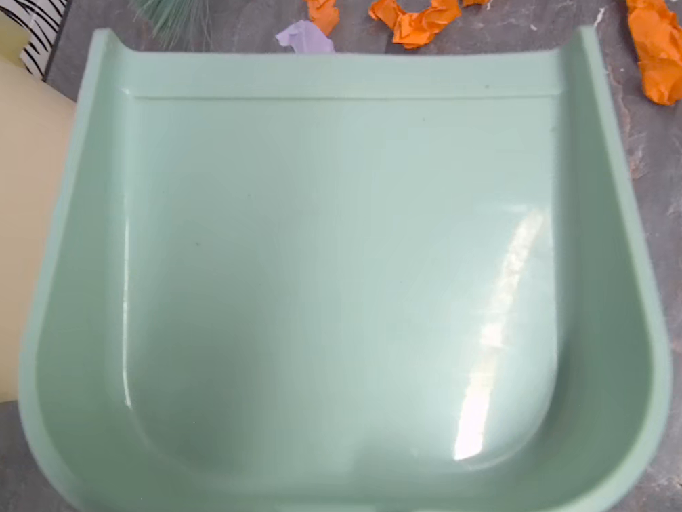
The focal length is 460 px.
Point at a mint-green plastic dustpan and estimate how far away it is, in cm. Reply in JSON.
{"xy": [345, 351], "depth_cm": 12.2}
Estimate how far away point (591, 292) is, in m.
0.114
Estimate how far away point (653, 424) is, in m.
0.089
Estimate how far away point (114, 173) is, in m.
0.127
